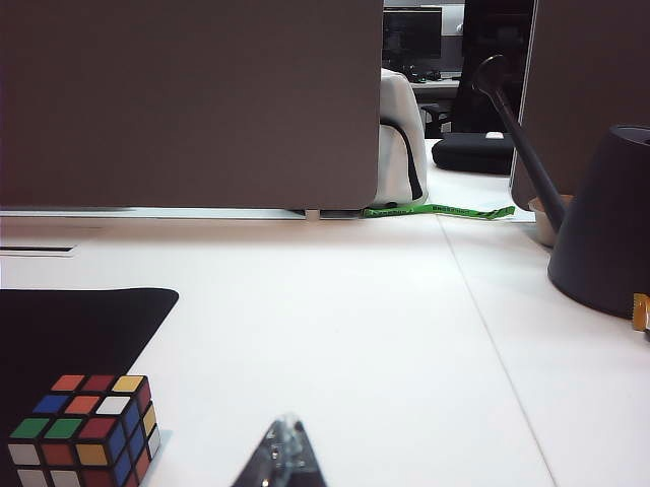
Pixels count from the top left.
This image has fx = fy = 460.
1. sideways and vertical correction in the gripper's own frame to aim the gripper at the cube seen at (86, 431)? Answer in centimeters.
Left: 12.8 centimeters, then down: 14.1 centimeters.
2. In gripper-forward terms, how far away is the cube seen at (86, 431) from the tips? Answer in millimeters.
Around 99 millimeters.
